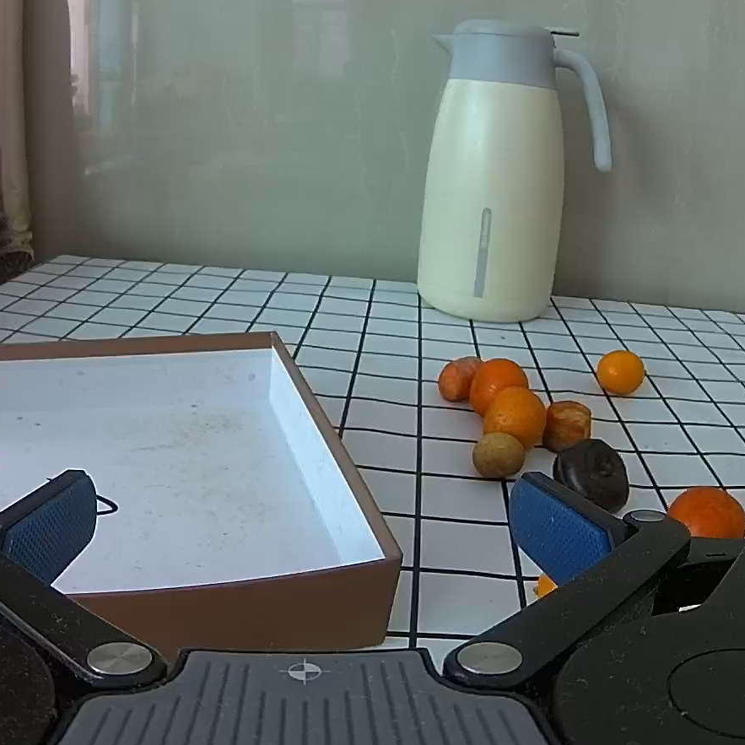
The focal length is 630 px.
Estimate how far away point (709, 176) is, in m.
0.596
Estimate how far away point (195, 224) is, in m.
0.721
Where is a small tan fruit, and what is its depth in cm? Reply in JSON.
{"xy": [498, 456], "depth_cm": 31.8}
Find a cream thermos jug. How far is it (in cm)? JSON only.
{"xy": [492, 181], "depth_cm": 51.4}
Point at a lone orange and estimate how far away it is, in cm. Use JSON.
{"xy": [620, 371], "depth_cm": 41.3}
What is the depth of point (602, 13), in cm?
56.6
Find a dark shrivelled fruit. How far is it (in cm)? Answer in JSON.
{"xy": [593, 474], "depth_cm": 28.6}
